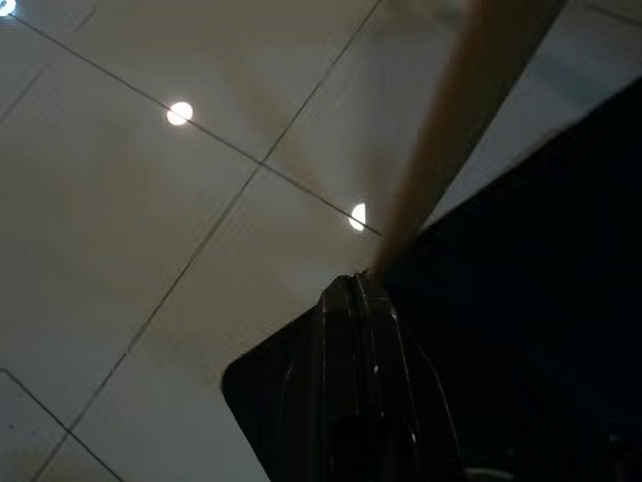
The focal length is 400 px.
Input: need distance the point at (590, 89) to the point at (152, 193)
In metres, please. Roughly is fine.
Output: Measured point to point, the point at (590, 89) and the point at (152, 193) are 0.91 m apart.
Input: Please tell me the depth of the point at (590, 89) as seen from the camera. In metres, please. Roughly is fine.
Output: The point at (590, 89) is at a depth of 0.78 m.
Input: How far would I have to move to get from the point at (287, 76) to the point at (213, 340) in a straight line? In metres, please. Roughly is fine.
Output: The vector from the point at (287, 76) to the point at (213, 340) has a length of 0.57 m.
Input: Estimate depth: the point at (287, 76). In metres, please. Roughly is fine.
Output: Seen from the camera, the point at (287, 76) lies at a depth of 0.86 m.
